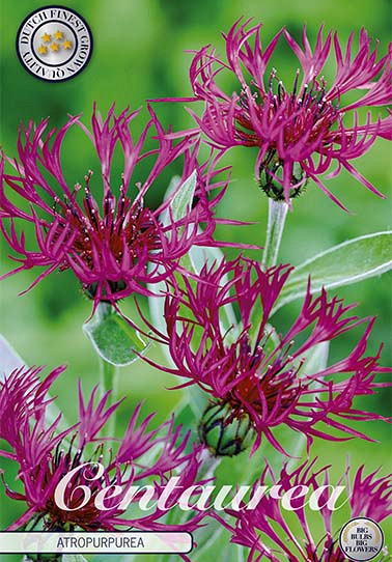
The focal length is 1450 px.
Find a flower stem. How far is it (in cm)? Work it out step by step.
Pixel: (106, 386)
Opposite edges: (107, 361), (111, 436)
Size in pixels = √((111 − 107)² + (436 − 361)²) = 75 px
True size ≈ 1.9 cm
Depth = focal length × true size / size in pixels = 1450 × 1.9 / 75 = 36.7 cm
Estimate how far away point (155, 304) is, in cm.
36.9
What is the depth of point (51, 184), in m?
0.36
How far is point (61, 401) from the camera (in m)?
0.37
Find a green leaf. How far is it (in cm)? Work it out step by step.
Pixel: (114, 336)
Opposite edges: (94, 313), (135, 360)
Size in pixels = √((135 − 94)² + (360 − 313)²) = 62 px
True size ≈ 1.5 cm
Depth = focal length × true size / size in pixels = 1450 × 1.5 / 62 = 35.1 cm
